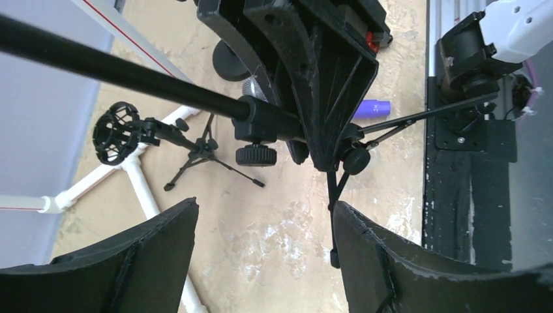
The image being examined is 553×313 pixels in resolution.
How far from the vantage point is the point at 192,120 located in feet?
1.880

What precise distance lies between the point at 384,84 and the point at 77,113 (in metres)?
0.670

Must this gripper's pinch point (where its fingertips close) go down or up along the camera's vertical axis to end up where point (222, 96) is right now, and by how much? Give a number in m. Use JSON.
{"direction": "up", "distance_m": 0.053}

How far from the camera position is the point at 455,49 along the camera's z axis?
35.4 centimetres

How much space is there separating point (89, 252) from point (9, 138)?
0.636m

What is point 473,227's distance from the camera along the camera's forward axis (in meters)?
0.409

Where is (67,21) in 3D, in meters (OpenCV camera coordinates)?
(-0.470, -0.303, 0.610)

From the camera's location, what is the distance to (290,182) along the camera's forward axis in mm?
496

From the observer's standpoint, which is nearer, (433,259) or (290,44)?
(433,259)

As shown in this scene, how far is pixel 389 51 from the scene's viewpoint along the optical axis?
512mm

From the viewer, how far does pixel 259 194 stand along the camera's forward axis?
503 mm

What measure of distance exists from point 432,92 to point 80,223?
725 mm

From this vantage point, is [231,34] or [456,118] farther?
[456,118]

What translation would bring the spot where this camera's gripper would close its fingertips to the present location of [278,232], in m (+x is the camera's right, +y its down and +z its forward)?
(0.003, 0.101, 0.332)

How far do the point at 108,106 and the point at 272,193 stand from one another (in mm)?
444

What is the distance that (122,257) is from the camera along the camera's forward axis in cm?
7.5

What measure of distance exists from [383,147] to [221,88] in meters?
0.337

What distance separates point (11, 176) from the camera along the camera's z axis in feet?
1.728

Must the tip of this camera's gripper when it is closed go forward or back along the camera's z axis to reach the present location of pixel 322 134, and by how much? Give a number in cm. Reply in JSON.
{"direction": "forward", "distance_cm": 3.0}

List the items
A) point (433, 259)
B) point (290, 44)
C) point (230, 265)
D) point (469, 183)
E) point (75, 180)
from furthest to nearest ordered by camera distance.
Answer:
point (75, 180)
point (230, 265)
point (469, 183)
point (290, 44)
point (433, 259)

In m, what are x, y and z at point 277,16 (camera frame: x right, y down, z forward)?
(-0.001, -0.060, 0.118)

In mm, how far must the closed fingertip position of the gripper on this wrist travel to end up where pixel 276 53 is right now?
87

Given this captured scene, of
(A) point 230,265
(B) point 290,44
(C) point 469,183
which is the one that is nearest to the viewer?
(B) point 290,44

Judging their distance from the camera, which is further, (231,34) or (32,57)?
(231,34)

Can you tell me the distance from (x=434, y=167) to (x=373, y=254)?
1.370 feet

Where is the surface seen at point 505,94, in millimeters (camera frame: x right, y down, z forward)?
(353, -101, 436)

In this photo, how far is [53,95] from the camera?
23.13 inches
